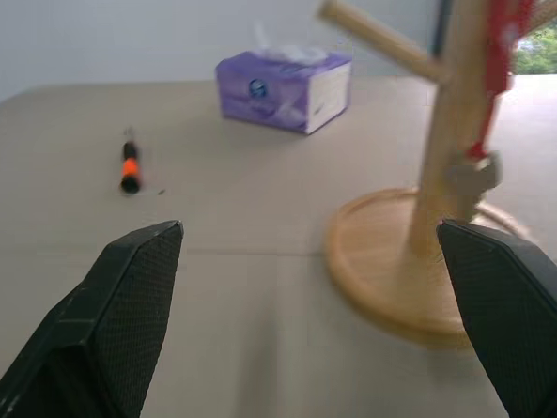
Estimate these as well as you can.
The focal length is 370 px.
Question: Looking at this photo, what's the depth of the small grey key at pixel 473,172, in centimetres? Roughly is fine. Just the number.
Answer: 17

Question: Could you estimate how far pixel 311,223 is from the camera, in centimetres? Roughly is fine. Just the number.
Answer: 27

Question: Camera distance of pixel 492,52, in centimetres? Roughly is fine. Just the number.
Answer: 15

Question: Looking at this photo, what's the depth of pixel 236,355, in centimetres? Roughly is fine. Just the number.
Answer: 18

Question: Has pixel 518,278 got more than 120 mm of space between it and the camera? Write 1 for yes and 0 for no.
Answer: 0

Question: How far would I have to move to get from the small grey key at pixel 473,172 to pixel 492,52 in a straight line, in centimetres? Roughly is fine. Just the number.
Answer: 5

